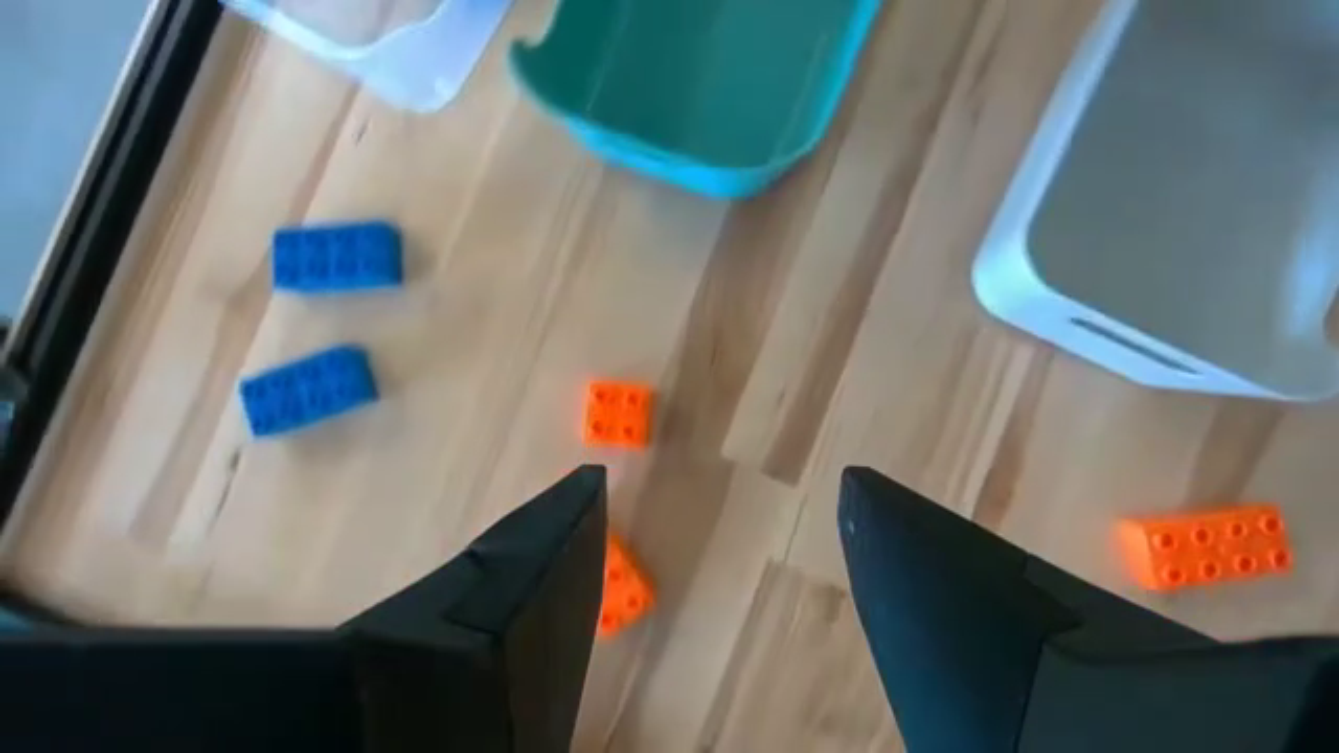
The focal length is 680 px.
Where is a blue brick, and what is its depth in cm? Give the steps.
Pixel: (300, 394)
Edges: (245, 413), (369, 369)
Apparent span = √((369 - 245)² + (413 - 369)²) = 132 px
Actual span ≈ 6.7 cm
Distance from the camera = focal length · actual span / apparent span = 680 · 6.7 / 132 = 34.5 cm
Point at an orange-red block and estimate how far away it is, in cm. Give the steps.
Pixel: (616, 398)
Edges: (585, 412), (650, 417)
Apparent span = √((650 - 585)² + (417 - 412)²) = 65 px
Actual span ≈ 3.3 cm
Distance from the camera = focal length · actual span / apparent span = 680 · 3.3 / 65 = 34.5 cm
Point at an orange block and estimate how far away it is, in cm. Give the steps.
Pixel: (1224, 544)
Edges: (1201, 513), (1208, 581)
Apparent span = √((1208 - 1201)² + (581 - 513)²) = 68 px
Actual span ≈ 3.4 cm
Distance from the camera = focal length · actual span / apparent span = 680 · 3.4 / 68 = 34.0 cm
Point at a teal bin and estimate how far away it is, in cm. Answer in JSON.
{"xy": [695, 84], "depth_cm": 36.4}
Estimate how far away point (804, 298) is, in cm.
35.8
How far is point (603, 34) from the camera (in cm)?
36.2
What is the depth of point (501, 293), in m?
0.368
